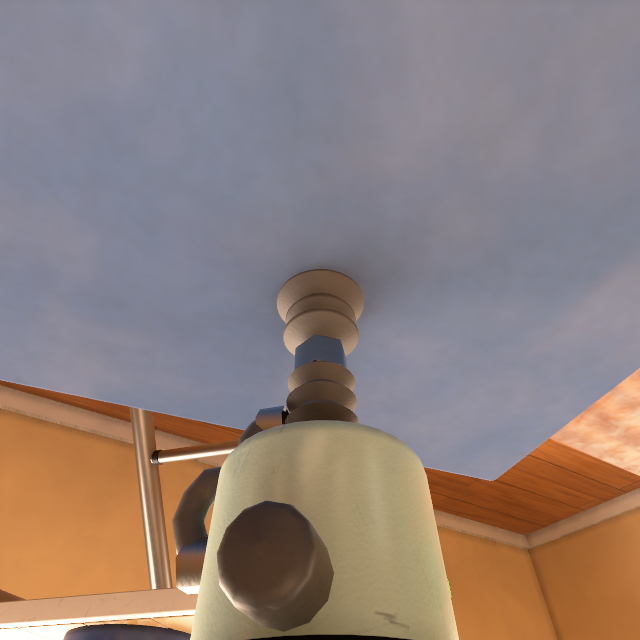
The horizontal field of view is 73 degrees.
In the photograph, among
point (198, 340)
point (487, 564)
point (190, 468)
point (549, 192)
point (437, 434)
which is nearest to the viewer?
point (549, 192)

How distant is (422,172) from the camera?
97mm

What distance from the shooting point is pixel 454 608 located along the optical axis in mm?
2237

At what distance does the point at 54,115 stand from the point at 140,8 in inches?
1.15

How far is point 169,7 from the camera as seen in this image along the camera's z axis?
7.7 centimetres

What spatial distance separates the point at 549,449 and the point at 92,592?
6.698 feet

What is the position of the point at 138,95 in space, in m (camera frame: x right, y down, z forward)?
(-0.037, -0.045, 0.086)

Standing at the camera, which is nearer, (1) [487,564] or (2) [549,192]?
(2) [549,192]

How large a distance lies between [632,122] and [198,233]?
100 mm

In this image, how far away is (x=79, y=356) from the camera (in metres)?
0.14

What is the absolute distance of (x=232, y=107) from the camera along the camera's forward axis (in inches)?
3.45

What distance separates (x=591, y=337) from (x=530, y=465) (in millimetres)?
2424

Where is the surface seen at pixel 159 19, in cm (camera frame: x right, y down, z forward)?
(-2.9, -5.5, 7.8)

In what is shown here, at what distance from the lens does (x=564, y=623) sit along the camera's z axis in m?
2.47

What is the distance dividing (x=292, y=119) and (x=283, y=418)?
6.6cm

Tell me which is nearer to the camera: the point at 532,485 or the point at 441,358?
the point at 441,358

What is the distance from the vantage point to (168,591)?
0.49m

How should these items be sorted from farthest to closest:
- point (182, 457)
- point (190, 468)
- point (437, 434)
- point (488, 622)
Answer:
point (488, 622)
point (190, 468)
point (182, 457)
point (437, 434)

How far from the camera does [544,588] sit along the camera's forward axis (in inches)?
103.78

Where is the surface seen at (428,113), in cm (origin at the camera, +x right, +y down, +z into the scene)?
(2.2, -4.3, 8.9)

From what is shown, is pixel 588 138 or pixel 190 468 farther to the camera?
pixel 190 468

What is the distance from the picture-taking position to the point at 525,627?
2.40 metres

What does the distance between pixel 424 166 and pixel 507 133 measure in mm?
18
